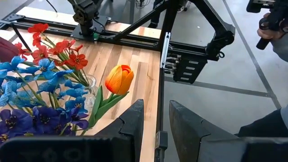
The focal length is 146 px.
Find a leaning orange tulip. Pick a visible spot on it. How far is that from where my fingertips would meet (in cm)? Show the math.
Where the fingertips would meet: at (158, 107), depth: about 11.0 cm
Leaning orange tulip: at (119, 78), depth: about 19.0 cm
Forward = object depth - fingertip depth = 19.0 - 11.0 = 8.0 cm
Right of the fingertips: about -4.3 cm
Down from the fingertips: about -2.3 cm
Distance = sqrt(forward^2 + right^2 + down^2) = sqrt(8.0^2 + (-4.3)^2 + (-2.3)^2) = 9.4 cm
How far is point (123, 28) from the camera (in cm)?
78.0
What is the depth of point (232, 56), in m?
2.321
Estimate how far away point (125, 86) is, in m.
0.198
